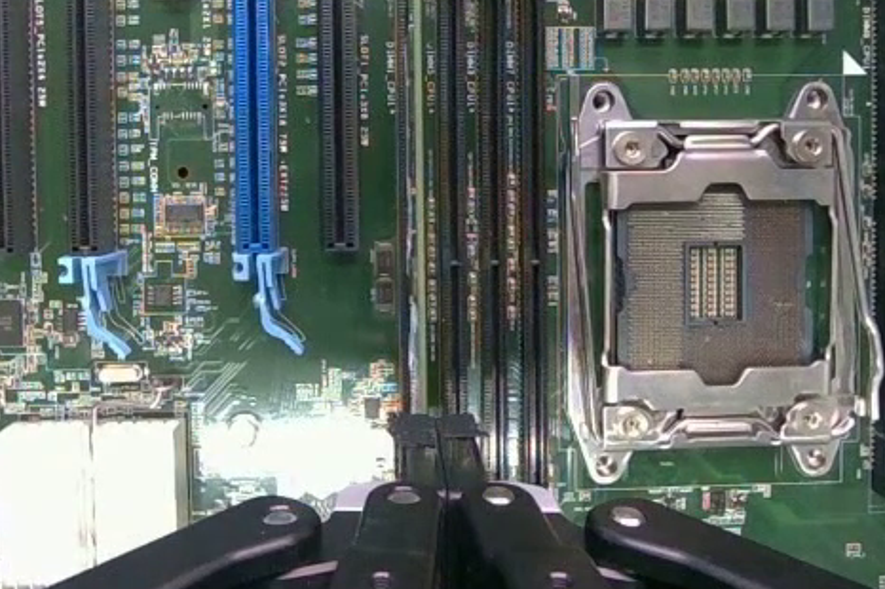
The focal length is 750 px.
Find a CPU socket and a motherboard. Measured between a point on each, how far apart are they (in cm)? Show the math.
CPU socket: at (720, 323), depth ≈ 19.2 cm
Motherboard: at (278, 95), depth ≈ 19.0 cm
Offset in the image plane ≈ 12.8 cm
Depth offset = 19.2 − 19.0 = 0.2 cm
Straight-line distance = √(offset in the image plane² + depth offset²) = √(12.8² + 0.2²) = 12.8 cm
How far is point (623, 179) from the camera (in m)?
0.185
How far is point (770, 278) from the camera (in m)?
0.193
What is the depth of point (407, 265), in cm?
19.0
